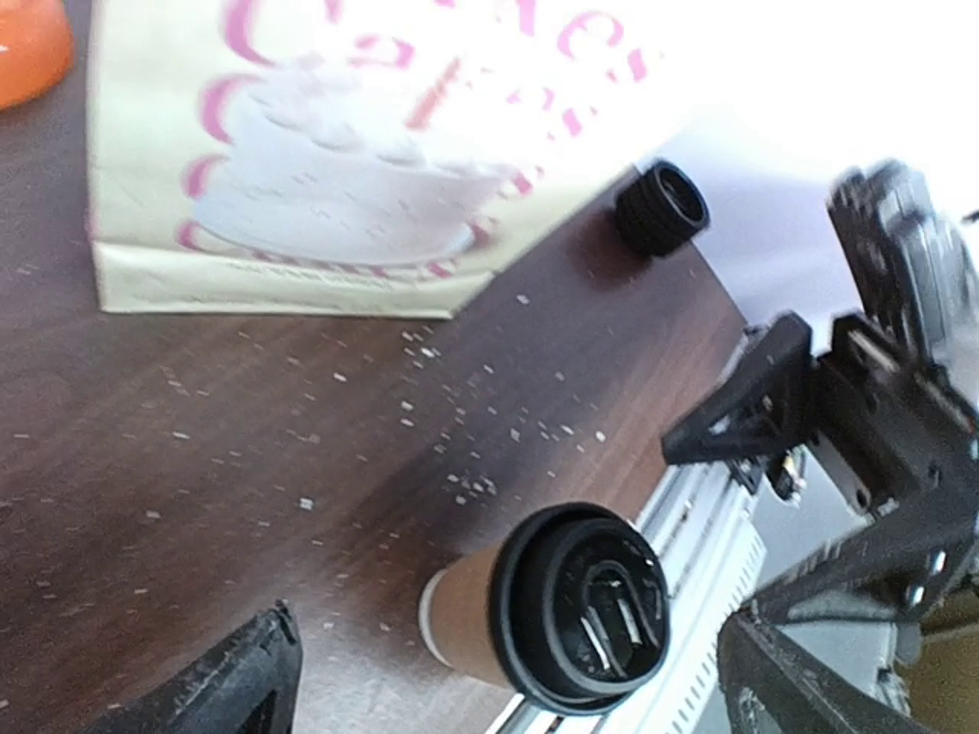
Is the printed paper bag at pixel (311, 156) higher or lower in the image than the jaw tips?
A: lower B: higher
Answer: B
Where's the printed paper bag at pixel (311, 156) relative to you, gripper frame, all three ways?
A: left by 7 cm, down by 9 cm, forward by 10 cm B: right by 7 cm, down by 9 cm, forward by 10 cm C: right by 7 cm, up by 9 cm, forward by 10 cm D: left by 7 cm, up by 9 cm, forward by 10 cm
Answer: D
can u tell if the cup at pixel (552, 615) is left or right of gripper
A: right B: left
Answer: A
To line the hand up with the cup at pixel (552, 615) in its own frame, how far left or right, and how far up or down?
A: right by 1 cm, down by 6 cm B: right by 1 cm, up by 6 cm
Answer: A
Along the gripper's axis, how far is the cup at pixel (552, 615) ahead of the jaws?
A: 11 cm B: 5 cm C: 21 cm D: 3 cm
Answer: B
